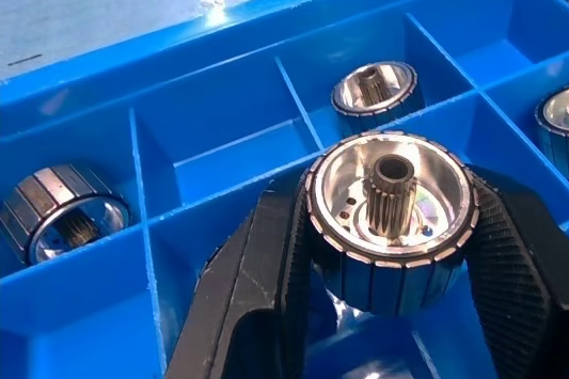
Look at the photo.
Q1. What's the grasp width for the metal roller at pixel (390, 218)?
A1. 3.2 cm

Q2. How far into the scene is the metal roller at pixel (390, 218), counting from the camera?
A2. 7.8 cm

